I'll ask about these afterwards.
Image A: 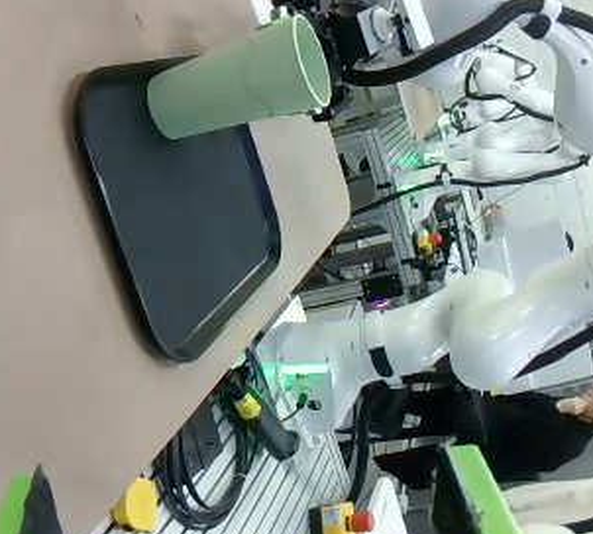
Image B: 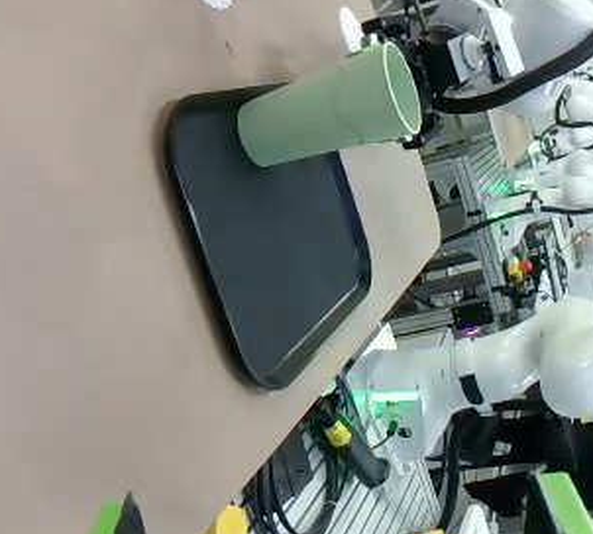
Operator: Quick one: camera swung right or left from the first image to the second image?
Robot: Left.
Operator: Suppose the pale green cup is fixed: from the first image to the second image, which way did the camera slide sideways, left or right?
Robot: Left.
